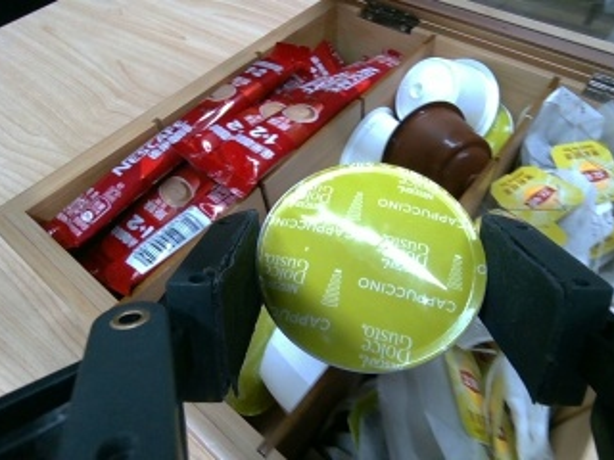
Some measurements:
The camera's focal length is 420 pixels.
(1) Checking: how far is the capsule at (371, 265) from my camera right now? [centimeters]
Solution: 8.3 cm
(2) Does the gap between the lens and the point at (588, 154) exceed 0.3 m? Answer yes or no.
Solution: no
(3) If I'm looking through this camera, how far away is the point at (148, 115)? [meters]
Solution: 0.205 m
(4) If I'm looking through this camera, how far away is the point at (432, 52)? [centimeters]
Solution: 23.0 cm
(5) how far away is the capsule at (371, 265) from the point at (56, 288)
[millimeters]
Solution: 123 mm
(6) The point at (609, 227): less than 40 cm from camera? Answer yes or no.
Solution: yes
